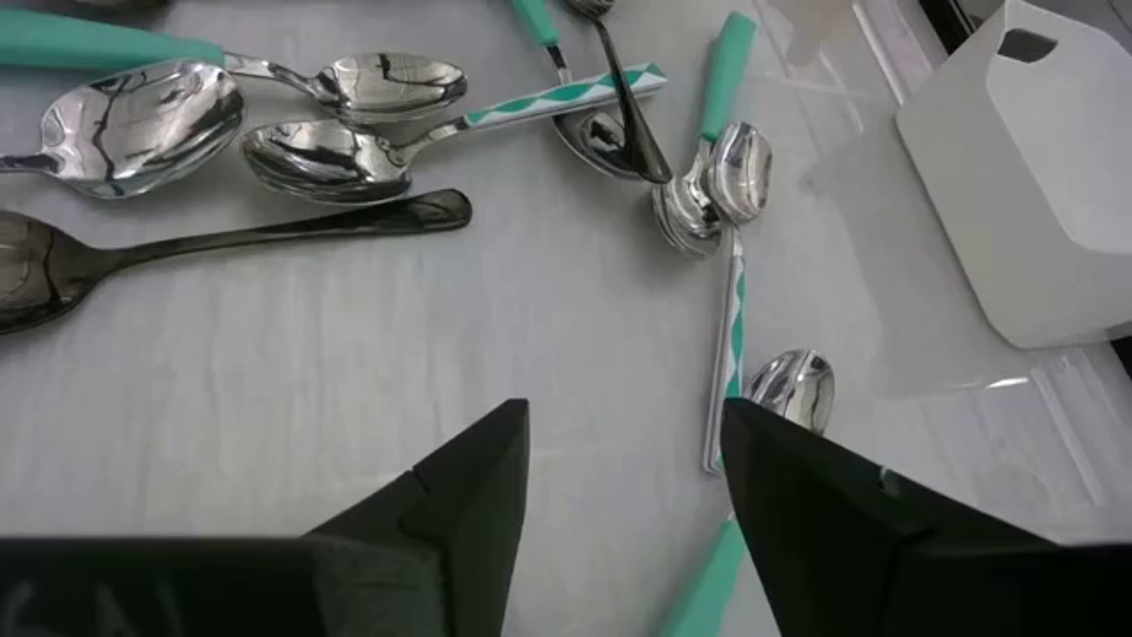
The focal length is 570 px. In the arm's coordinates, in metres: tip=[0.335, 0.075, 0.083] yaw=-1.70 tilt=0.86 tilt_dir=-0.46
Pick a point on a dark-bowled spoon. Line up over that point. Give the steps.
Dark-bowled spoon: pixel (53, 268)
Where the gripper would land: (507, 486)
Error right in the picture ≈ -0.129 m
Error up in the picture ≈ 0.045 m
Picture right, in the arm's axes = (cos(yaw), sin(yaw)) = (cos(-1.70), sin(-1.70)) = (-0.129, -0.992)
Picture up, in the arm's axes = (-sin(yaw), cos(yaw)) = (0.992, -0.129)
Move = error right × picture right + error up × picture up = -0.129 × (-0.129, -0.992) + 0.045 × (0.992, -0.129) = (0.061, 0.122) m
Goal = tip + move = (0.335, 0.075) + (0.061, 0.122) = (0.396, 0.197) m
Distance to move = √(0.061² + 0.122²) = 0.136 m
Lined up before the move (within 0.02 m)? 0.136 ≥ 0.02, so no
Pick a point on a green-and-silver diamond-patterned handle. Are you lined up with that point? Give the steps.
Green-and-silver diamond-patterned handle: pixel (588, 94)
Where the gripper would land: (507, 486)
Error right in the picture ≈ 0.025 m
Error up in the picture ≈ 0.167 m
Picture right, in the arm's axes = (cos(yaw), sin(yaw)) = (cos(-1.70), sin(-1.70)) = (-0.129, -0.992)
Picture up, in the arm's axes = (-sin(yaw), cos(yaw)) = (0.992, -0.129)
Move = error right × picture right + error up × picture up = 0.025 × (-0.129, -0.992) + 0.167 × (0.992, -0.129) = (0.162, -0.046) m
Goal = tip + move = (0.335, 0.075) + (0.162, -0.046) = (0.497, 0.029) m
Distance to move = √(0.162² + (-0.046)²) = 0.168 m
Lined up (within 0.02 m)? 0.168 ≥ 0.02, so no
